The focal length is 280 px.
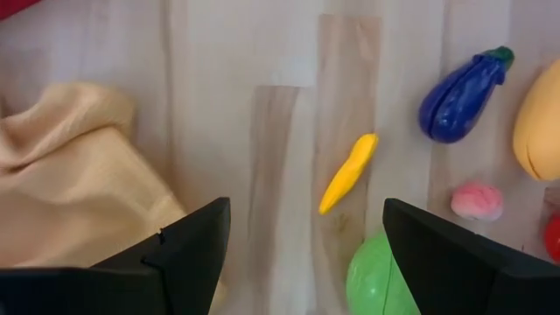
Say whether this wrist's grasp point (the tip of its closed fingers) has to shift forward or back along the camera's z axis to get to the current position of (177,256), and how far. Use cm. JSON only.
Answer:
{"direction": "back", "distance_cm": 4.6}

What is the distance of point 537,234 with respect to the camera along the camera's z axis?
8.84 inches

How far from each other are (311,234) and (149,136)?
0.135 metres

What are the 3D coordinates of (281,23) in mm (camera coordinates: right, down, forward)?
(-1, -94, 194)

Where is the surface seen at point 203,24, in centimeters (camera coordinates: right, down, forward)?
(-5.3, -9.2, 19.0)

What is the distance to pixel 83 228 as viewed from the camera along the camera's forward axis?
0.166 m

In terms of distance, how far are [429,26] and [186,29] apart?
0.559 ft

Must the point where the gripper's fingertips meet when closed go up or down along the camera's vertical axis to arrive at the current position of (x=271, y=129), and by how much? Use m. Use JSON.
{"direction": "up", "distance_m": 0.041}

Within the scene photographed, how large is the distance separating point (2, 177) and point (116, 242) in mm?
70

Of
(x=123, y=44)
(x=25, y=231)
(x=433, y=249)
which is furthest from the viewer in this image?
(x=123, y=44)

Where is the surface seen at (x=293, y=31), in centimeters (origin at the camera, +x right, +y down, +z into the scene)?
(0.8, -8.9, 19.5)

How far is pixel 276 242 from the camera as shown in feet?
0.687

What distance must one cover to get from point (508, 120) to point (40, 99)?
32.2cm

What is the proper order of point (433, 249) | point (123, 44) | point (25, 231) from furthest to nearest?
point (123, 44), point (25, 231), point (433, 249)

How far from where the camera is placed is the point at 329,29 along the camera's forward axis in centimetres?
19.7

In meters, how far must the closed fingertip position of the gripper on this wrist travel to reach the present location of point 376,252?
0.104

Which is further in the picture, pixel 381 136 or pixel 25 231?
pixel 381 136

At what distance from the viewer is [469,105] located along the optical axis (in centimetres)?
17.8

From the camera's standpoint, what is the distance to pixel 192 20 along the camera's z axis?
7.47 inches

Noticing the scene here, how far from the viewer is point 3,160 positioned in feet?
0.514

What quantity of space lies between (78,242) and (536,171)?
30.8cm

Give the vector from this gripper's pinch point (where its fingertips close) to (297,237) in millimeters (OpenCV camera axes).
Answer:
(1, 38, 101)

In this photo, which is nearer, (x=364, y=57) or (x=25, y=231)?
(x=25, y=231)

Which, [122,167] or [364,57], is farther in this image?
[364,57]

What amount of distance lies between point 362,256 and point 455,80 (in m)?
0.131

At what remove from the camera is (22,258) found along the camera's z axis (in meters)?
0.155

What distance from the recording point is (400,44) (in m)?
0.201
